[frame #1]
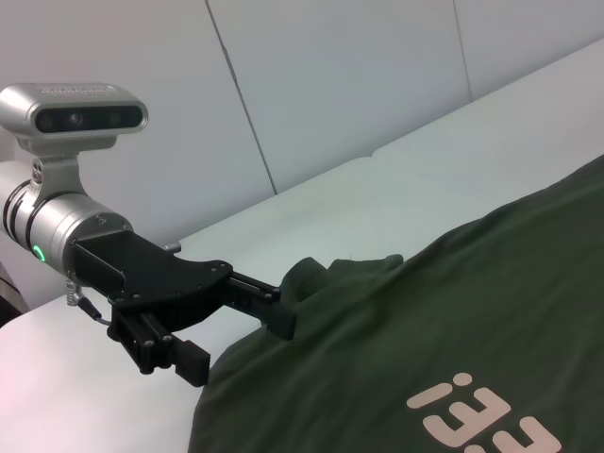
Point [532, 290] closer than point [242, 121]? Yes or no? yes
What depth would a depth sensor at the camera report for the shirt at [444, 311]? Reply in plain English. The camera is 493 mm from the shirt at [444, 311].
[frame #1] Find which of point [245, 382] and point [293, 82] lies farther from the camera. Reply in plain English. Point [293, 82] is farther.
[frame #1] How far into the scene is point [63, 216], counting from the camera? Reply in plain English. That's 398 mm.
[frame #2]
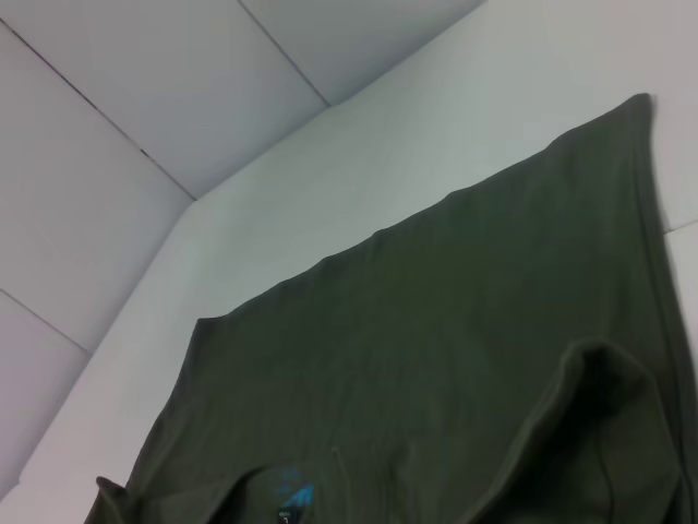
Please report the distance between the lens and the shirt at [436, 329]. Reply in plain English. 465 mm.
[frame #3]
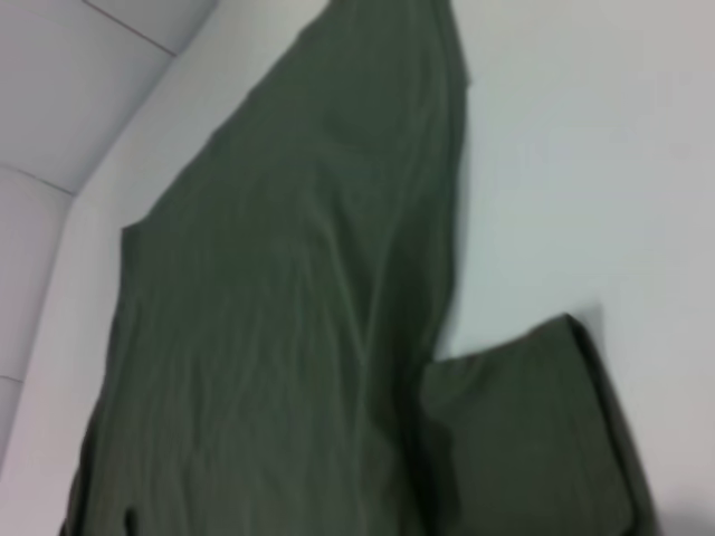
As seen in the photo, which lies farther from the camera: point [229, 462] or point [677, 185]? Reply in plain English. Point [229, 462] is the more distant one.
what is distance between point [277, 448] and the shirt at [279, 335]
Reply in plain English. It's about 83 mm.
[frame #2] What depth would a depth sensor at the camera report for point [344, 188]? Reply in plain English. About 776 mm from the camera.
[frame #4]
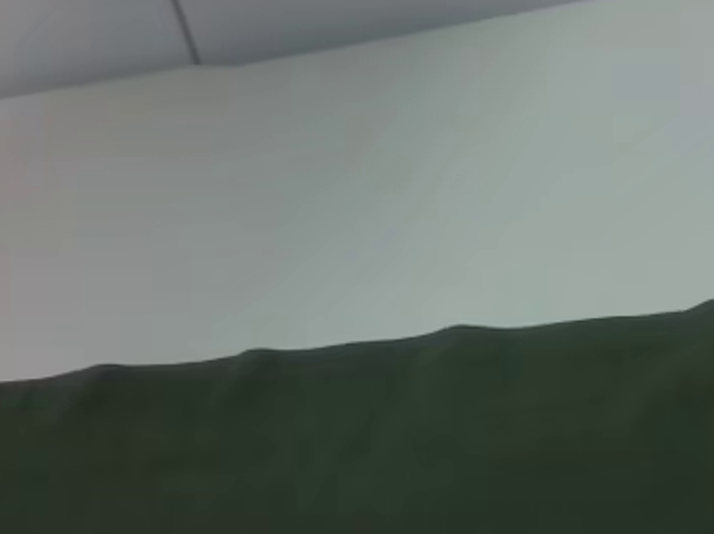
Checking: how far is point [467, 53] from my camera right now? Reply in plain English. The depth is 806 mm.
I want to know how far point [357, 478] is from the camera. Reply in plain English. 418 mm.
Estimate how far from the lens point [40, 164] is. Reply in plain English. Maybe 848 mm.
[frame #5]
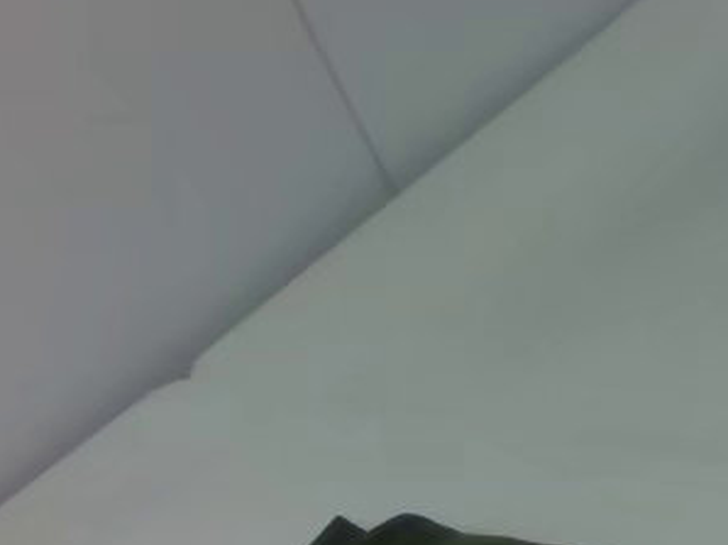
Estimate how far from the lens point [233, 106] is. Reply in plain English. Somewhere near 1021 mm.
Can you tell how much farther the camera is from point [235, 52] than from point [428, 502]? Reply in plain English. 345 mm farther.
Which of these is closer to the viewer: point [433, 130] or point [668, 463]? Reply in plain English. The nearer one is point [668, 463].
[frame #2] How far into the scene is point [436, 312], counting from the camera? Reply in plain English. Roughly 478 mm from the viewpoint.
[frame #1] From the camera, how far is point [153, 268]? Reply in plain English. The camera is 372 mm from point [153, 268].
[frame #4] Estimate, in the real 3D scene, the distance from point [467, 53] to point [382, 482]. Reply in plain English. 449 mm
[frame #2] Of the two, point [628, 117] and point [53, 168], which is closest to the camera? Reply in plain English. Point [628, 117], I think.
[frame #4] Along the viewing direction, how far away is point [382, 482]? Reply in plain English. Depth: 411 mm.
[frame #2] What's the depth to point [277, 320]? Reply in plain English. The depth is 656 mm.
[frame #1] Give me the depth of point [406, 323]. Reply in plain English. Approximately 498 mm.
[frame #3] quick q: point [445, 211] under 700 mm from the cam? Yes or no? yes
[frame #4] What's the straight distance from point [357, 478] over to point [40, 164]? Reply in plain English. I'd say 493 mm.
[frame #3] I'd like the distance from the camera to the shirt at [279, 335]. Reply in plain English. It's 461 mm away.
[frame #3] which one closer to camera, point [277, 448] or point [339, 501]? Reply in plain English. I'd say point [339, 501].
